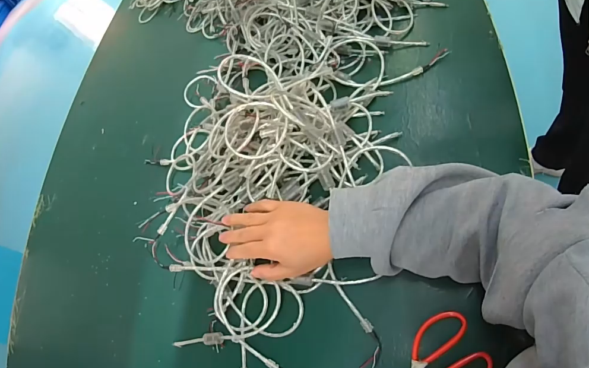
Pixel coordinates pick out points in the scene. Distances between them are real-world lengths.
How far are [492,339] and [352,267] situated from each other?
0.186 m

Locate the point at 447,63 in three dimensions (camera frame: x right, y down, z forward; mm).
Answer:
(222, -171, 472)

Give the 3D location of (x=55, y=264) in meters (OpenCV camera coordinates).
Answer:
(-0.493, 0.171, 0.628)

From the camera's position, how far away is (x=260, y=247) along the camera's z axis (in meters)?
0.404

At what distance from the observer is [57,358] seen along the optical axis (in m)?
0.528

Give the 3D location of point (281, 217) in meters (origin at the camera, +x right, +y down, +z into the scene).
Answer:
(-0.014, 0.036, 0.398)

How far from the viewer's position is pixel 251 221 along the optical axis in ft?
1.393

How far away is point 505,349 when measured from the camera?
312mm

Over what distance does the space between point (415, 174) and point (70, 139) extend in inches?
31.53

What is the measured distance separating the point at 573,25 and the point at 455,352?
65.6 cm

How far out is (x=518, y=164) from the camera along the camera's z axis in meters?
0.387

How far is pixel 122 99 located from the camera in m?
0.748

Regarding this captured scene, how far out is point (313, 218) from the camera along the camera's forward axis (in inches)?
15.44

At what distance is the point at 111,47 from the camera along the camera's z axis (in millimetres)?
889

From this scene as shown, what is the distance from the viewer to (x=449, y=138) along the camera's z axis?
429 mm

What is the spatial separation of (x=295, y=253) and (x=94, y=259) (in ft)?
1.370
